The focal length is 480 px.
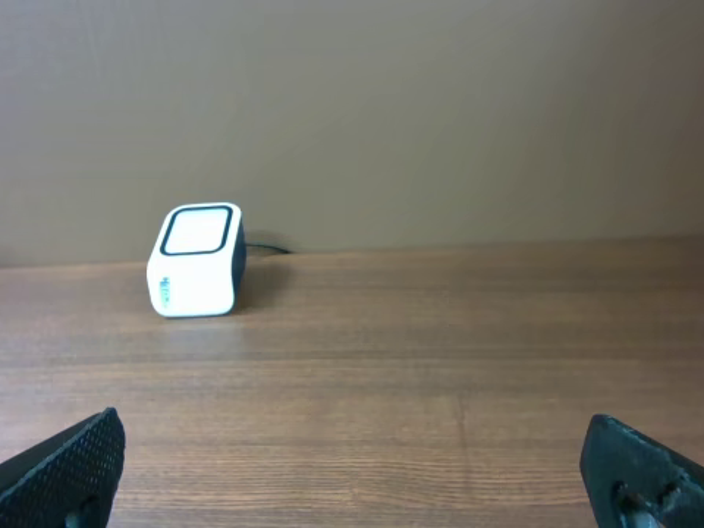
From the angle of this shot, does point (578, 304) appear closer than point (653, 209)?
Yes

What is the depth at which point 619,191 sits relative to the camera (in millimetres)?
609

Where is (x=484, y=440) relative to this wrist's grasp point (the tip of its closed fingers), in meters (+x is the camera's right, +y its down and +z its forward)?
(0.093, 0.089, 0.238)

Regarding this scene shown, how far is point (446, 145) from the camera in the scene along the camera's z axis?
1.924 ft

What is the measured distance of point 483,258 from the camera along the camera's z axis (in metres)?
0.601

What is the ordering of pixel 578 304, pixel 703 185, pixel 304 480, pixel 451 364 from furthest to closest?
pixel 703 185, pixel 578 304, pixel 451 364, pixel 304 480

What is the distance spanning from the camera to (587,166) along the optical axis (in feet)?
1.953

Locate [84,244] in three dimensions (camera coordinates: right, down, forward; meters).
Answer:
(-0.368, -0.027, 0.653)

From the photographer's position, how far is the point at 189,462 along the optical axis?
0.331 m

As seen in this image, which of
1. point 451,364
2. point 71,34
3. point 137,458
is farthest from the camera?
point 71,34

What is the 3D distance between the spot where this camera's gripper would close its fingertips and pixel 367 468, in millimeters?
246

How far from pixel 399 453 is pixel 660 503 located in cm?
27.4

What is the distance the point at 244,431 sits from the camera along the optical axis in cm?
35.6

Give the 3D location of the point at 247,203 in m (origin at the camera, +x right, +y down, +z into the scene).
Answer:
(-0.137, -0.080, 0.624)

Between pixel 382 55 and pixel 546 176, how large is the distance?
0.255 metres

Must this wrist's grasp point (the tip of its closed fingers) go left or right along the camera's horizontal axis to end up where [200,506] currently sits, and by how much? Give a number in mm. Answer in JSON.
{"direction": "left", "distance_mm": 96}

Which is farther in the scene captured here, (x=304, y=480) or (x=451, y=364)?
(x=451, y=364)

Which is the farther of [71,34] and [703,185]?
[703,185]

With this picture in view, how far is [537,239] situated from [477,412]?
35.2 cm

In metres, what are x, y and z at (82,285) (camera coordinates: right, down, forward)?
(-0.341, 0.027, 0.600)

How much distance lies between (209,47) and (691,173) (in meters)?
0.612

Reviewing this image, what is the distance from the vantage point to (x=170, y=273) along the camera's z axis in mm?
490

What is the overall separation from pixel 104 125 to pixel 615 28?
60.9 centimetres

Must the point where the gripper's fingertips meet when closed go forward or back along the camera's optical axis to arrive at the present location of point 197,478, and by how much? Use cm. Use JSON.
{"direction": "forward", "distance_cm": 22.4}

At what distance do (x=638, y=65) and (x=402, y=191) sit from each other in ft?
1.008

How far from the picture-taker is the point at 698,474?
68 mm

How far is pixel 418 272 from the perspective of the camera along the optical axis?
57.8 centimetres
